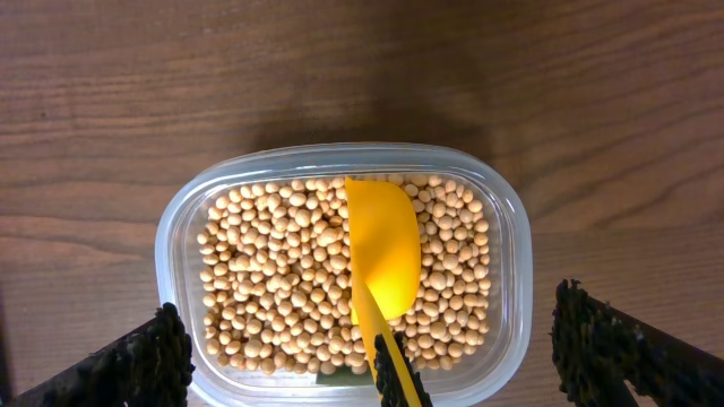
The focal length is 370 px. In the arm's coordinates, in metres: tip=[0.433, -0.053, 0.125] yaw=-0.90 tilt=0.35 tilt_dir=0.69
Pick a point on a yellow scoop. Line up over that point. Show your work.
Yellow scoop: pixel (382, 219)
Going straight down, the gripper lands at: (359, 283)
Offset right in the picture ≈ 0.009 m
Offset up in the picture ≈ 0.023 m
Picture right, in the arm's axes = (cos(yaw), sin(yaw)) = (cos(-0.90), sin(-0.90)) = (0.622, -0.783)
Picture up, in the arm's axes = (-sin(yaw), cos(yaw)) = (0.783, 0.622)
Move = offset right * picture right + offset up * picture up = 0.009 * (0.622, -0.783) + 0.023 * (0.783, 0.622) = (0.024, 0.007) m
New position = tip + move = (0.433, -0.053) + (0.024, 0.007) = (0.457, -0.046) m
Distance to move = sqrt(0.024^2 + 0.007^2) = 0.025 m
Lined up already (within 0.02 m)? 0.025 >= 0.02, so no
